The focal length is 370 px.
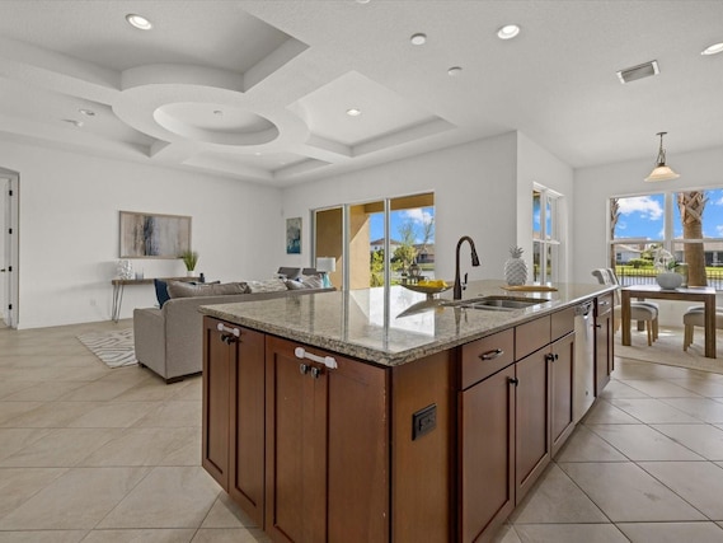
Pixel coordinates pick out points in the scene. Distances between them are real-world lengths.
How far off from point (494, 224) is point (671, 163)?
3.38 m

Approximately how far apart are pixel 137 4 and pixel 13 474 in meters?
3.08

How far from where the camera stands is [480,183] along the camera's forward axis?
514 centimetres

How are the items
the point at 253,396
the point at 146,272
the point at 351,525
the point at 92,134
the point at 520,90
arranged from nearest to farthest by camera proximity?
the point at 351,525 < the point at 253,396 < the point at 520,90 < the point at 92,134 < the point at 146,272

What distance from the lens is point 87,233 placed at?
6248 millimetres

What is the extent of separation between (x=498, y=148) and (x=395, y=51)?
2511mm

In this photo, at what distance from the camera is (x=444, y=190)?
5.61m

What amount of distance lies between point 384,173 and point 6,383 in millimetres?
5420

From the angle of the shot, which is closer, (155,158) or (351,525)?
(351,525)

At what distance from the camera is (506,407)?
1376 mm

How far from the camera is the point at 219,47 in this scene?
3325 millimetres

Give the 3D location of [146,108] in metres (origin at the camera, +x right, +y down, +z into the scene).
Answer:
(-2.36, -1.79, 4.15)

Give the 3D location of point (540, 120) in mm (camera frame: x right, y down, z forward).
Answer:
(2124, -1790, 4416)

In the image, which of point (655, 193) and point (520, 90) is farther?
point (655, 193)

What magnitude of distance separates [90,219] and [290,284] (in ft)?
14.6

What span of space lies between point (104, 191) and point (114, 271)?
1361mm

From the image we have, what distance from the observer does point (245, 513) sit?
1498 millimetres

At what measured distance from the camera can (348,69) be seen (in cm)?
323

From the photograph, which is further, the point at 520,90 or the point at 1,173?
the point at 1,173

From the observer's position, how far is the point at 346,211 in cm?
733

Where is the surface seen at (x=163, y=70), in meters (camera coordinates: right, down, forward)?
(-1.89, -1.91, 3.60)

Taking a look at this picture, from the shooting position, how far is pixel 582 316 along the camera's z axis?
2211 mm

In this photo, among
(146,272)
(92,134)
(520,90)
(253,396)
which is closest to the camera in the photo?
(253,396)
